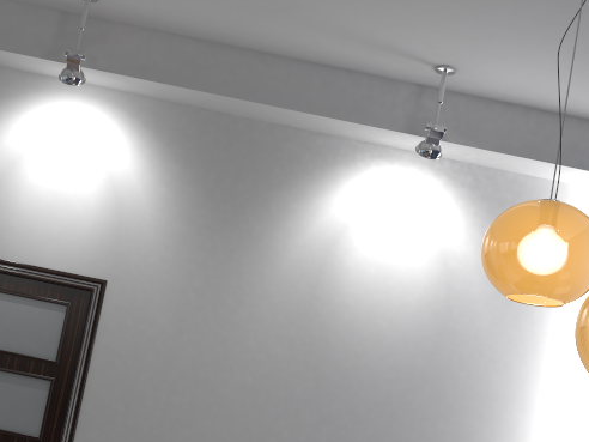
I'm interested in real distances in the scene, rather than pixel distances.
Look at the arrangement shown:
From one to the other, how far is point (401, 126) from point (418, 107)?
15 cm

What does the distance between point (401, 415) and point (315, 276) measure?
96 cm

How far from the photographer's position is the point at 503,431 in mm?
6325

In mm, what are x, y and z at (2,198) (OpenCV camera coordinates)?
(-1716, -140, 6151)

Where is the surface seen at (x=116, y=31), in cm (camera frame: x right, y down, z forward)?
(-102, -109, 614)

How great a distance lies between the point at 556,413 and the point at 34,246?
3.22 meters

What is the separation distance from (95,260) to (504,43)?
8.34 feet

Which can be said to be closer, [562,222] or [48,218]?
[562,222]

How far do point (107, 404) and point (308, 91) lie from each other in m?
2.14

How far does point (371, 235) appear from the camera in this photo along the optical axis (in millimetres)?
6436

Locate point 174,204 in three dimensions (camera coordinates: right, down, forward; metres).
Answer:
(-0.71, -0.10, 6.29)

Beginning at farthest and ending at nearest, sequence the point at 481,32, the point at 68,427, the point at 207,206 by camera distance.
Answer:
1. the point at 207,206
2. the point at 68,427
3. the point at 481,32

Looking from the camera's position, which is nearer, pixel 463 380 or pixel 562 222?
pixel 562 222

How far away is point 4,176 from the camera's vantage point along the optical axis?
20.3ft

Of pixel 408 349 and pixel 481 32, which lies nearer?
pixel 481 32

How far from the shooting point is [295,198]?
6413mm

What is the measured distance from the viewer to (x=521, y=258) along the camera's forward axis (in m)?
3.19

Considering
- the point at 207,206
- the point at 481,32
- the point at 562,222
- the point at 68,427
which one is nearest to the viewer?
the point at 562,222

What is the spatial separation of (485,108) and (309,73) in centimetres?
104

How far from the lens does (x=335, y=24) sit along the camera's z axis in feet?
18.7

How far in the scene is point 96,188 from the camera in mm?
6243

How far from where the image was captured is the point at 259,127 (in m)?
6.46

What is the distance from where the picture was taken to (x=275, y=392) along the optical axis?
20.2 feet
